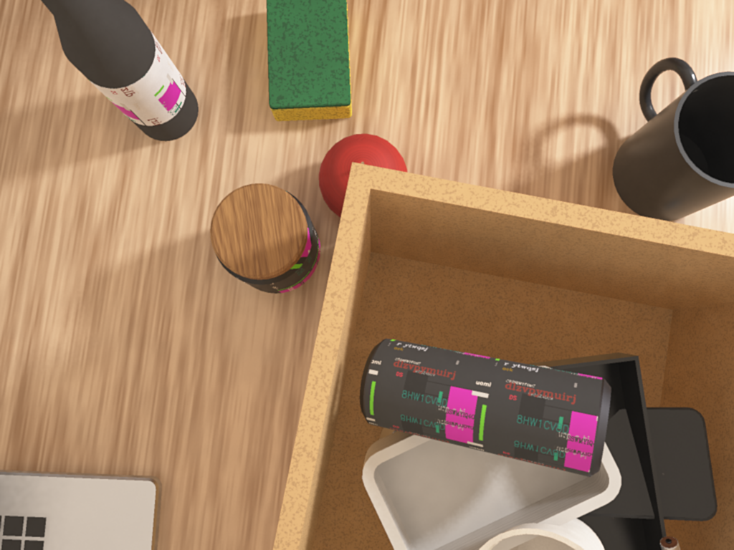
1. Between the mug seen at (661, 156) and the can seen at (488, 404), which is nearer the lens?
the can
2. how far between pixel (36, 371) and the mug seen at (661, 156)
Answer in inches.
21.9 inches
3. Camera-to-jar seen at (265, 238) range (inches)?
17.9 inches
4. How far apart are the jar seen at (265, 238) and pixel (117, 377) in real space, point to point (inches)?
8.1 inches
